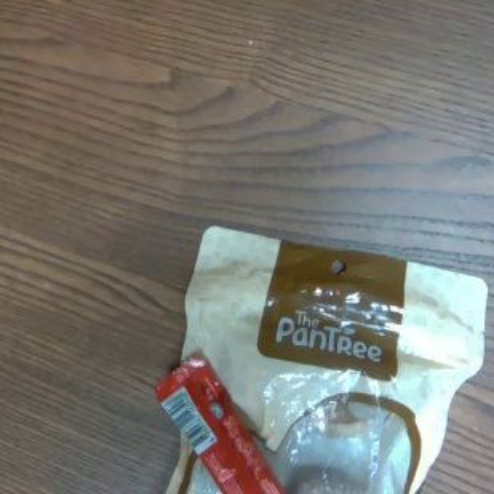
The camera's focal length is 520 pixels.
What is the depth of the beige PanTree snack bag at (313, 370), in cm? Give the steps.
True size ≈ 14.6 cm
Endpoints: (184, 348), (453, 394)
Apparent size = sqrt((453 - 184)^2 + (394 - 348)^2) = 273 px
Distance = focal length * true size / apparent size = 520 * 14.6 / 273 = 27.8 cm
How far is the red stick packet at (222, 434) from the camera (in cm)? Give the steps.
True size ≈ 2.9 cm
Endpoints: (195, 452), (242, 421)
Apparent size = sqrt((242 - 195)^2 + (452 - 421)^2) = 56 px
Distance = focal length * true size / apparent size = 520 * 2.9 / 56 = 26.9 cm
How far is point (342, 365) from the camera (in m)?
0.266
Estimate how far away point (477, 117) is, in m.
0.286
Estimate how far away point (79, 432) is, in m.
0.302
